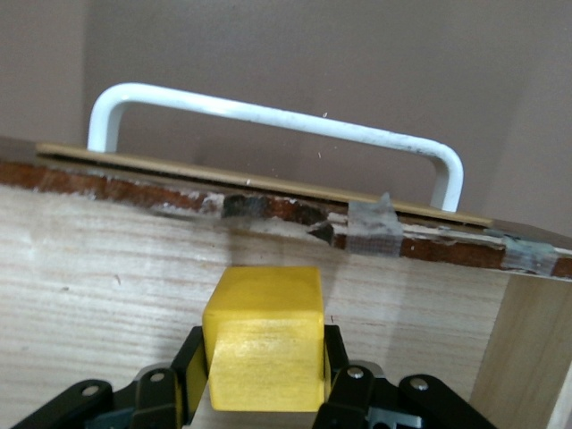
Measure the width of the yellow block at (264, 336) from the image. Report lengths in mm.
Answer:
approx. 50 millimeters
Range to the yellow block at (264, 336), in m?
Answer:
approx. 0.142 meters
